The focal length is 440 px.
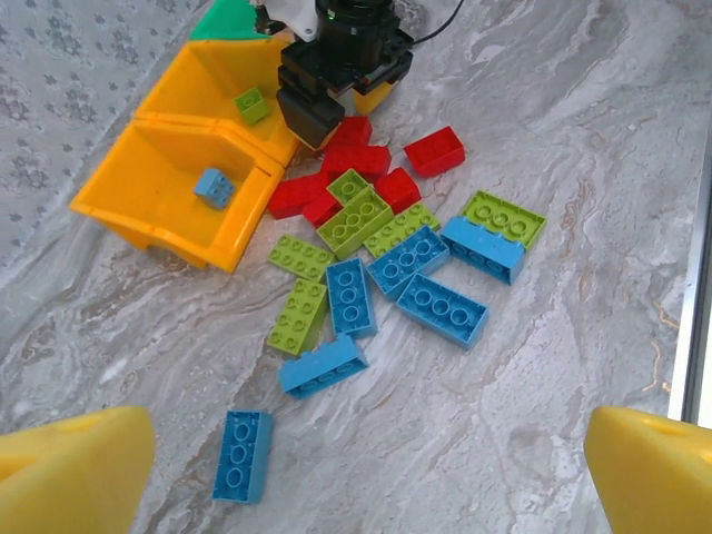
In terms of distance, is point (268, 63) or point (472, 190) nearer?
point (472, 190)

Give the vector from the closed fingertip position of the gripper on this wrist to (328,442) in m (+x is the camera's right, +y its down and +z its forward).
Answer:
(-0.026, 0.098, 0.240)

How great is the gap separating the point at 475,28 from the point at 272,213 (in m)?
0.311

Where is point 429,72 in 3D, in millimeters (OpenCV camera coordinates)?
(75, -214, 478)

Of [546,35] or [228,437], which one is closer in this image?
[228,437]

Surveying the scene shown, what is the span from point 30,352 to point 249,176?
313 millimetres

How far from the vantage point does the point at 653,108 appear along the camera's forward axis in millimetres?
377

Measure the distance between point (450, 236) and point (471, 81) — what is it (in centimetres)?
20.6

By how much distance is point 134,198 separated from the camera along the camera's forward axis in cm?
48.1

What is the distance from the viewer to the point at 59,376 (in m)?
0.442

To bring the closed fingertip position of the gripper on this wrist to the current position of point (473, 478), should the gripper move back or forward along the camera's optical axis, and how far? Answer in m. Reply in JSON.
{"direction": "forward", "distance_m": 0.201}

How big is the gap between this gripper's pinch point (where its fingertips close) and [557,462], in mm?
247

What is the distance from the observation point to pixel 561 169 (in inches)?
14.86

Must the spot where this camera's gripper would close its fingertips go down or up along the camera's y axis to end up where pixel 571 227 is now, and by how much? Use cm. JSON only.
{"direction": "up", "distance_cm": 6.8}

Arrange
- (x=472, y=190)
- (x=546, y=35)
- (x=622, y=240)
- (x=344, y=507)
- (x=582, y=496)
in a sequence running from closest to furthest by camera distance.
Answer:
(x=582, y=496) → (x=344, y=507) → (x=622, y=240) → (x=472, y=190) → (x=546, y=35)

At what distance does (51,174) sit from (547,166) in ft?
2.046

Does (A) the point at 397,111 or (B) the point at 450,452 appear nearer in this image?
(B) the point at 450,452

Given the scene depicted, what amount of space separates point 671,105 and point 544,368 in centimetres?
26.2

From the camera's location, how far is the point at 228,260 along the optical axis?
15.76 inches

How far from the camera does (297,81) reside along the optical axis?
1.212 feet

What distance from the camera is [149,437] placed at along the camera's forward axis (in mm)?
94

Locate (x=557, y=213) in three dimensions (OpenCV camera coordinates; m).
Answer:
(0.163, -0.045, 0.361)

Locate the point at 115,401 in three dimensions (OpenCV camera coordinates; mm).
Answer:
(-232, 126, 408)

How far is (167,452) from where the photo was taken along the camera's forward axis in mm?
369

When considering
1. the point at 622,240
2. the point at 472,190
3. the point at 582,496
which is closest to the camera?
the point at 582,496

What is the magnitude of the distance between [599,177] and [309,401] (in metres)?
0.303

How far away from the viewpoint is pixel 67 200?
0.567 meters
